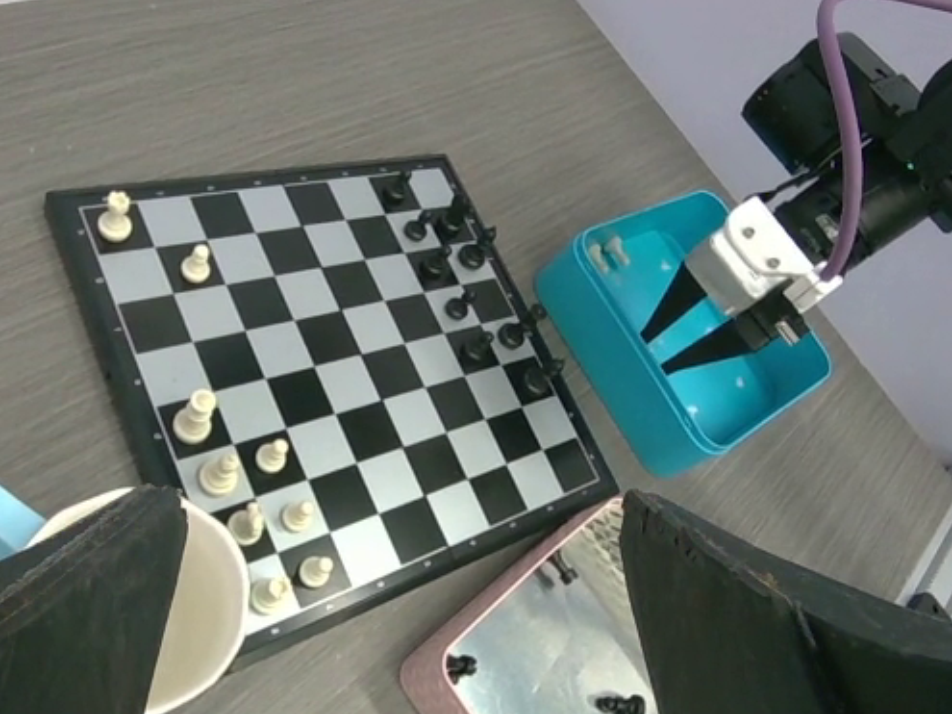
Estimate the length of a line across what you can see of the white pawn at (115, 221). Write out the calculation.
True size: about 2.9 cm
Opposite edges: (115, 191), (115, 241)
Size in the image = 241 - 191 = 50 px
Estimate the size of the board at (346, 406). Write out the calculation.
True size: about 27.7 cm
Opposite edges: (245, 175), (423, 582)
Size in the image = sqrt((423 - 245)^2 + (582 - 175)^2) = 444 px
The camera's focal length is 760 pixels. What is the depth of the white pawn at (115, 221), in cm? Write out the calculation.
Depth = focal length * true size / size in the image = 760 * 2.9 / 50 = 44.1 cm
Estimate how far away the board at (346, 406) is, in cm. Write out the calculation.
Depth = focal length * true size / size in the image = 760 * 27.7 / 444 = 47.4 cm
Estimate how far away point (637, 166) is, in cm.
69.5
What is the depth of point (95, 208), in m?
0.427
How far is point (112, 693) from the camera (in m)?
0.114
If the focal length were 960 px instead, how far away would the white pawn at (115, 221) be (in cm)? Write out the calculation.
Depth = focal length * true size / size in the image = 960 * 2.9 / 50 = 55.7 cm
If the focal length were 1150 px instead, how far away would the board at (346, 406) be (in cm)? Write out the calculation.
Depth = focal length * true size / size in the image = 1150 * 27.7 / 444 = 71.7 cm
